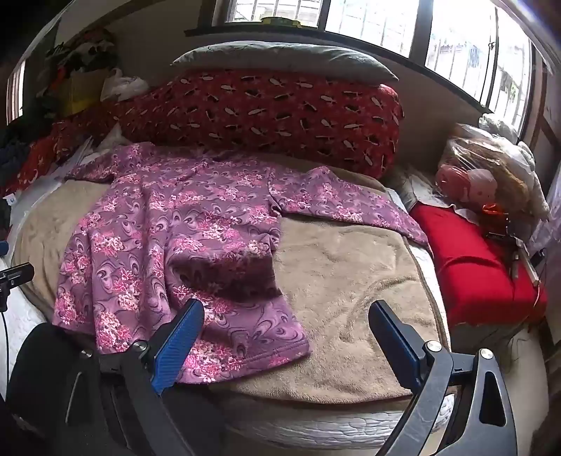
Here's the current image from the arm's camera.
Hey, which is nearer the camera, the surface at (452,137) or the surface at (130,393)?
Answer: surface at (130,393)
Tell me the distance between the camera and the surface at (340,325). Use cm. Digits only.
Answer: 24.9
From where the camera stands, is the surface at (370,238) or the surface at (161,135) closer?
Answer: surface at (370,238)
Check whether the surface at (157,94) lies at a greater depth than the surface at (413,269). (Y/N)
Answer: Y
